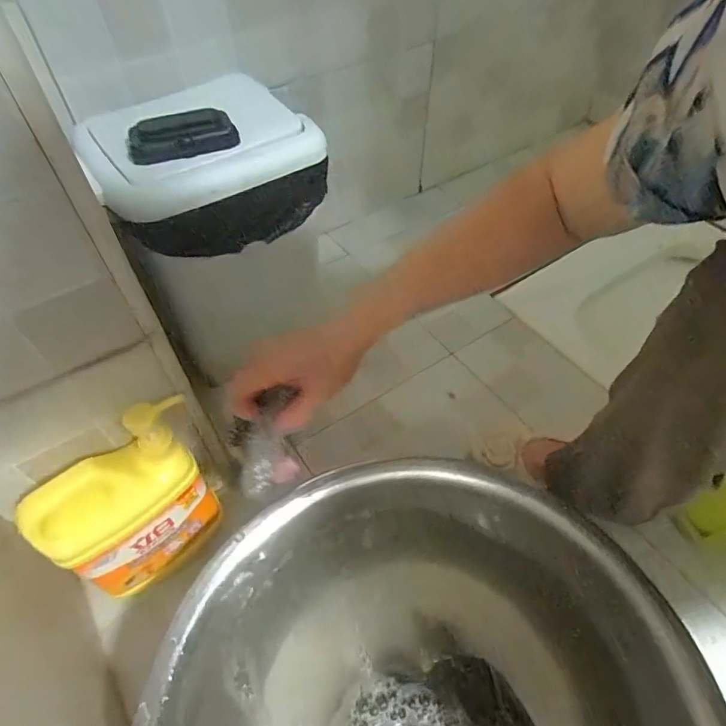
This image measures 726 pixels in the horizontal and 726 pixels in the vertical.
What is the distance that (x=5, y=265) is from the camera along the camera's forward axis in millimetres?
310

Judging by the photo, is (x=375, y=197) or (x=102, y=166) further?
(x=375, y=197)

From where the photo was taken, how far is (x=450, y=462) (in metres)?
0.507

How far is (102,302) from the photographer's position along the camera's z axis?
36.7cm

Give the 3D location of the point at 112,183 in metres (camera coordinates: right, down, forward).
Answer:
(-0.253, -0.181, 0.484)

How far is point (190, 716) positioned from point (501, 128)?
115.9cm

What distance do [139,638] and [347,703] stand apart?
267mm

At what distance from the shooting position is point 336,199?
930 millimetres

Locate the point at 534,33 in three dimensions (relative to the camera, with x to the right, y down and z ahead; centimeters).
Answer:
(34.8, -67.1, 97.4)

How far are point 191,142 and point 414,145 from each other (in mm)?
603

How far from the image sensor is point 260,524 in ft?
1.524

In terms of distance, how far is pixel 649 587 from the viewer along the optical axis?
44.9 cm

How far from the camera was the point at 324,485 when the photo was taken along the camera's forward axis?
493mm

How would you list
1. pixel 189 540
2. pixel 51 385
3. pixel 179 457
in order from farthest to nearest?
pixel 189 540, pixel 179 457, pixel 51 385

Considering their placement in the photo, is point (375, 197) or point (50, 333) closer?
point (50, 333)

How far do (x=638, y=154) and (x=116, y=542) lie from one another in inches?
20.27

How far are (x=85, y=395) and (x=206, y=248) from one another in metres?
0.211

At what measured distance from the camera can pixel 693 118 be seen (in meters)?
0.225

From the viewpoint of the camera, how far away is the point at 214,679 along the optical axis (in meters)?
0.429

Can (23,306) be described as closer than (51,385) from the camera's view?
Yes

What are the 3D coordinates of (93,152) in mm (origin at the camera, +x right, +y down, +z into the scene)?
(-285, -223, 506)

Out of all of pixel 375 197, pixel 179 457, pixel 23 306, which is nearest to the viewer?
pixel 23 306

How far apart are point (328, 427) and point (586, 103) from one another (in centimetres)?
95.6
